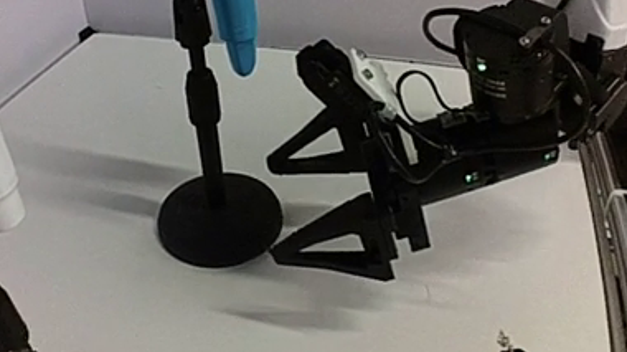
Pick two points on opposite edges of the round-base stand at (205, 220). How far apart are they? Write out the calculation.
Real span ≈ 10.8 cm
Opposite edges: (157, 220), (281, 220)
Span in pixels = 281 − 157 = 124 px
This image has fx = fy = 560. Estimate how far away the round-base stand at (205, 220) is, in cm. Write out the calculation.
Depth = focal length × real span ÷ span in pixels = 560 × 10.8 ÷ 124 = 48.8 cm
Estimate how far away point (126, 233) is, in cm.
48.5
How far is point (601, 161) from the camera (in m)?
0.505
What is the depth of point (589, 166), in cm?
51.1
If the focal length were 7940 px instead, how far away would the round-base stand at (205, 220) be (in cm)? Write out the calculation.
Depth = focal length × real span ÷ span in pixels = 7940 × 10.8 ÷ 124 = 691.5 cm
